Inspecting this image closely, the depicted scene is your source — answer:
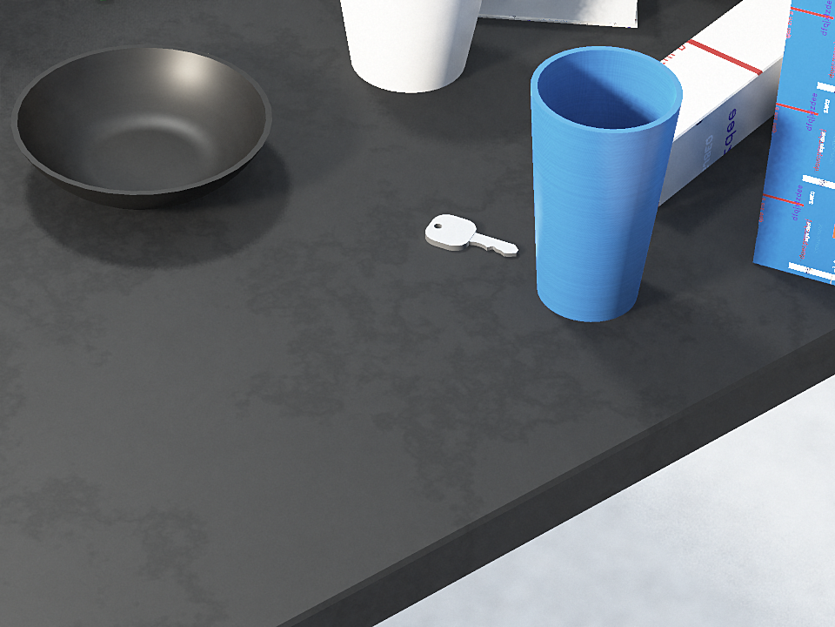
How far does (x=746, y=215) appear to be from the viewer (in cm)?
126.5

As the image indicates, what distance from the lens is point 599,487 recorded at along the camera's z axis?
1140 mm

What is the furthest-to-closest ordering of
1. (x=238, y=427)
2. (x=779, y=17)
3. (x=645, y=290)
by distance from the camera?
(x=779, y=17), (x=645, y=290), (x=238, y=427)

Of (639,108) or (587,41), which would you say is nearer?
(639,108)

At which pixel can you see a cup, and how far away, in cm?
(598, 174), 113.6 cm

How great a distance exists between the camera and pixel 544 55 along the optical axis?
136.5 cm

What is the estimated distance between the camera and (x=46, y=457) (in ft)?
3.660

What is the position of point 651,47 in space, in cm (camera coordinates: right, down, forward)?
(12.3, -13.9, 137.4)

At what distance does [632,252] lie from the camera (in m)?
1.176

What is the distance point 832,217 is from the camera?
47.30 inches

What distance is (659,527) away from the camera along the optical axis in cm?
229.1

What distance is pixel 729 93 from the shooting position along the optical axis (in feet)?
4.198

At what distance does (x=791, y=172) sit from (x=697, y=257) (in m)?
0.068

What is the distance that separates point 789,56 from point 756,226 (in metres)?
0.122

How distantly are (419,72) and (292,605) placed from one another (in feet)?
1.197

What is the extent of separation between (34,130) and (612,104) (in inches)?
11.22

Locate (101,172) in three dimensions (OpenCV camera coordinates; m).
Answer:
(-0.153, -0.068, 1.266)

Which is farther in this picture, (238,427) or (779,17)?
(779,17)
